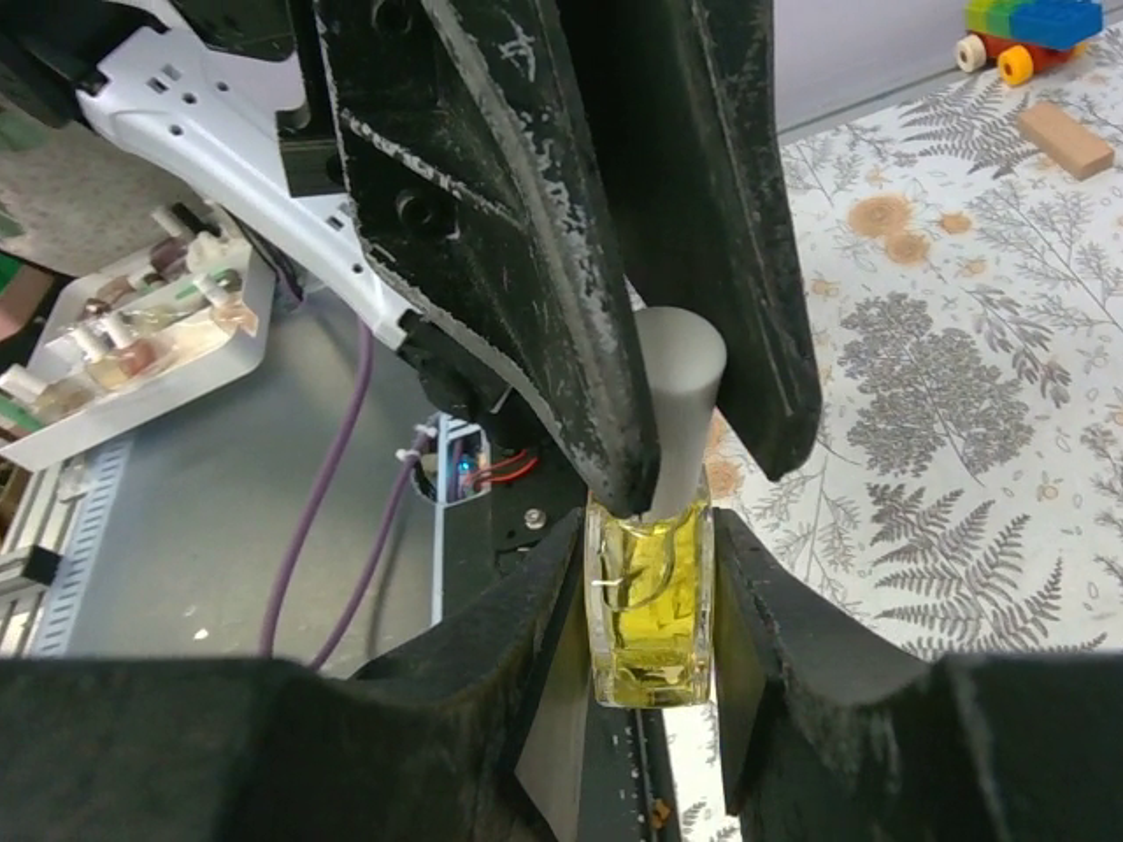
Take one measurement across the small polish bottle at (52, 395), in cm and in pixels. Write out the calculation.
Physical span ≈ 7.0 cm
Opposite edges: (14, 365), (75, 413)
Span in the image = sqrt((75 - 14)^2 + (413 - 365)^2) = 78 px
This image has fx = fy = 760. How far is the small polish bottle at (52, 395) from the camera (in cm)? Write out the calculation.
Distance from the camera = focal length * physical span / span in the image = 760 * 7.0 / 78 = 68.2 cm
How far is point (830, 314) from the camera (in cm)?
53.7
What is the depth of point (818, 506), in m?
0.462
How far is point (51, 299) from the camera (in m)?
1.969
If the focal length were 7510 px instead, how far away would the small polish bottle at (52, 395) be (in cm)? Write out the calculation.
Distance from the camera = focal length * physical span / span in the image = 7510 * 7.0 / 78 = 674.0 cm
